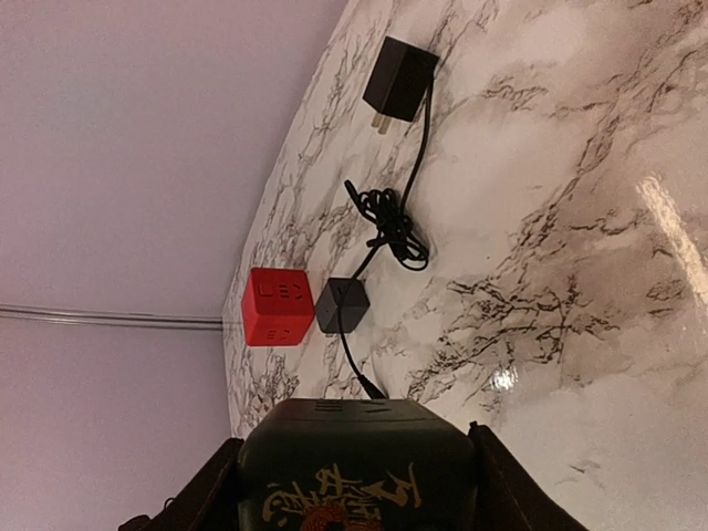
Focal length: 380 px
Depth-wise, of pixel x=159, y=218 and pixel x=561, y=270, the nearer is pixel x=561, y=270.
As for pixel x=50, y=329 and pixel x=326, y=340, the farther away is pixel x=50, y=329.
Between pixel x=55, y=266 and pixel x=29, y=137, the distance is 37.7 cm.
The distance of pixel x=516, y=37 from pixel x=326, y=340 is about 28.1 cm.
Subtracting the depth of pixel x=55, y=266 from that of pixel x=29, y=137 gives -27.3 cm.
